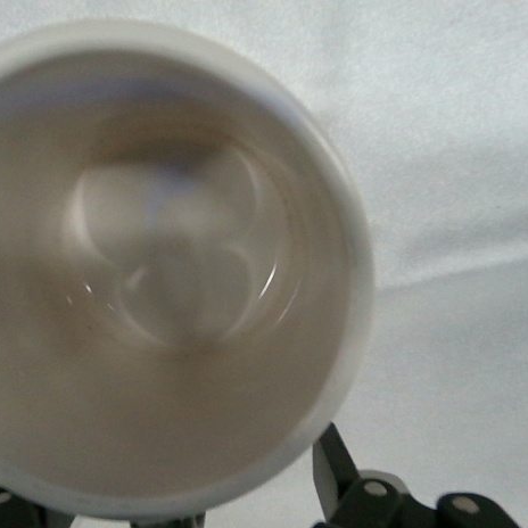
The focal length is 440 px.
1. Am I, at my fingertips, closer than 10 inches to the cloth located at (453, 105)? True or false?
True.
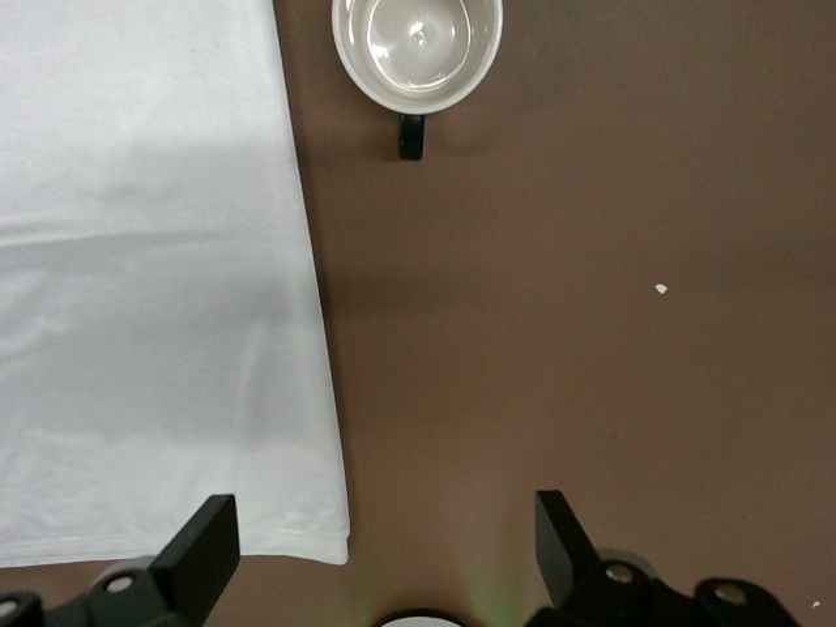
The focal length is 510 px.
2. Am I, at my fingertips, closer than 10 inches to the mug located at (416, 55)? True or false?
False.
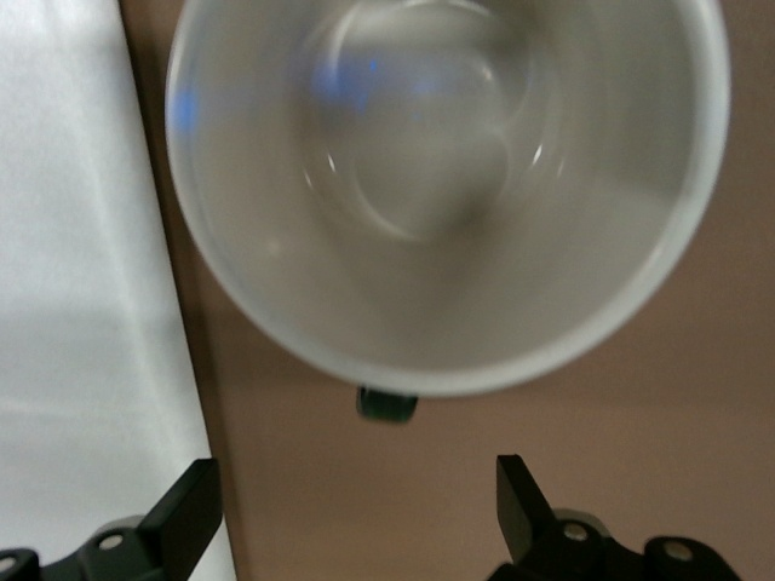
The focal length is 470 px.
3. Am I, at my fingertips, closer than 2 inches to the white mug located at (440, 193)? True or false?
False.
